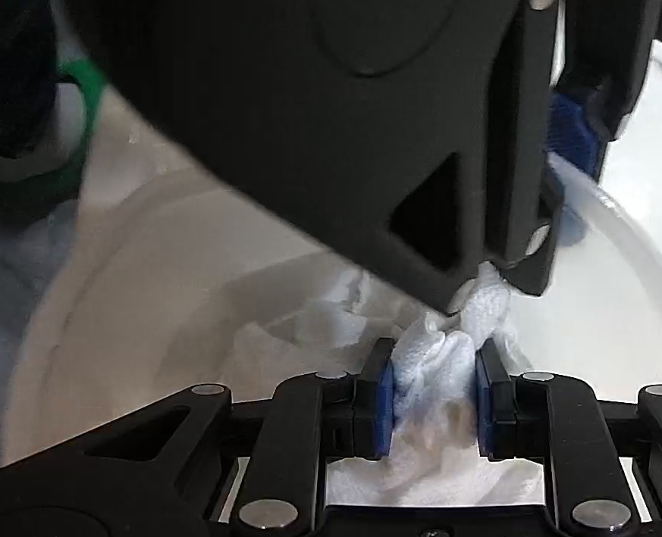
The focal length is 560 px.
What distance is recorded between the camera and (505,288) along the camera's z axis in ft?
0.452

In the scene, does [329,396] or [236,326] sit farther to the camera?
[236,326]

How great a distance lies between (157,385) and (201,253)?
43 millimetres

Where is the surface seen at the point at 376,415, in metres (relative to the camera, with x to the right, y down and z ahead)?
(0.008, 0.028, 0.104)

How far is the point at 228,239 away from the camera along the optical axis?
17.7 centimetres

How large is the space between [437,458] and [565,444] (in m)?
0.053

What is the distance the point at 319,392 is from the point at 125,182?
110 millimetres

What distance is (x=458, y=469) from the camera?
0.405 feet

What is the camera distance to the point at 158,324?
170mm

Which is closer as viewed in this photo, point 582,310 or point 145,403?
point 145,403

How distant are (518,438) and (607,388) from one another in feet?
0.382

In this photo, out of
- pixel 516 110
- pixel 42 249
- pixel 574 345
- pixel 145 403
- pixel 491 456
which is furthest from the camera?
pixel 42 249

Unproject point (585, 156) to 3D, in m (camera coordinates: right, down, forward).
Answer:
(0.056, -0.024, 0.114)

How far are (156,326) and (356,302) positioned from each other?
0.063m

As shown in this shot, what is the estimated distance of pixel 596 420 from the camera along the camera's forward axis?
0.081 meters

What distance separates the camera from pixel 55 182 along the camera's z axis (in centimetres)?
52.0

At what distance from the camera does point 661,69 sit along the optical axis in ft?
0.717

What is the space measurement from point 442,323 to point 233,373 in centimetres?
6.5

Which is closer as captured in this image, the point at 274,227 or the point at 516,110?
the point at 516,110

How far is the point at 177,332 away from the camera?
0.561ft

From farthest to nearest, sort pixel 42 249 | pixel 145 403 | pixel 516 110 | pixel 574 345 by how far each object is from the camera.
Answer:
pixel 42 249 > pixel 574 345 > pixel 145 403 > pixel 516 110

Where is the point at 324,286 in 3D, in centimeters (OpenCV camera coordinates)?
(-0.2, 0.6, 18.0)

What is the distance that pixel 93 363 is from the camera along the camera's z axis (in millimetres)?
165
